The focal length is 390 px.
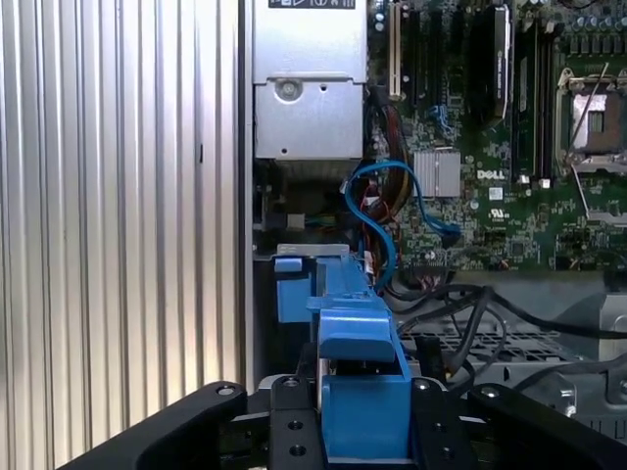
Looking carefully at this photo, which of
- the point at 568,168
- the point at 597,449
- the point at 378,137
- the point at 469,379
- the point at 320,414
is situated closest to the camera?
the point at 597,449

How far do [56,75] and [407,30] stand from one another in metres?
0.346

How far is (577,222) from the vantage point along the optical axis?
1.227 feet

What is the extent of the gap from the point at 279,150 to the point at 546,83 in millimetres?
285

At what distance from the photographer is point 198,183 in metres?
0.391

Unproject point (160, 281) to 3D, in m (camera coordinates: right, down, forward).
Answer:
(-0.154, 0.042, 0.390)

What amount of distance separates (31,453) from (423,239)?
453mm

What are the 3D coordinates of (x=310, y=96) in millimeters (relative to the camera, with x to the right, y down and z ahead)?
(-2, -83, 224)

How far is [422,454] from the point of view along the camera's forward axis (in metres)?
0.083

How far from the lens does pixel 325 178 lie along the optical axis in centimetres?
31.4

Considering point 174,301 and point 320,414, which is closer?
point 320,414

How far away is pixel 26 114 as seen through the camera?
0.383m

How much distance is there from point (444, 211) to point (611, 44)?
0.727ft

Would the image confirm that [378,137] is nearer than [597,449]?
No

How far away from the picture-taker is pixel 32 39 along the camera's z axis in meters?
0.382

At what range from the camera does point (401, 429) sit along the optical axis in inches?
3.99

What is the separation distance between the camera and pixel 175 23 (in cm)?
38.6

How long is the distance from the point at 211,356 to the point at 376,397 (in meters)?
0.324

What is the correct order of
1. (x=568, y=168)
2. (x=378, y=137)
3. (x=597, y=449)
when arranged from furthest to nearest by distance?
(x=568, y=168) > (x=378, y=137) > (x=597, y=449)

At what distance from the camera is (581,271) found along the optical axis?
38.5 centimetres

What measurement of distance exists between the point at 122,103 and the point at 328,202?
23.0 cm

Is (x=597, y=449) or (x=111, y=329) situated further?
(x=111, y=329)

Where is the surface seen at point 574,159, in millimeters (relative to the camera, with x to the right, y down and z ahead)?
(250, -77, 366)
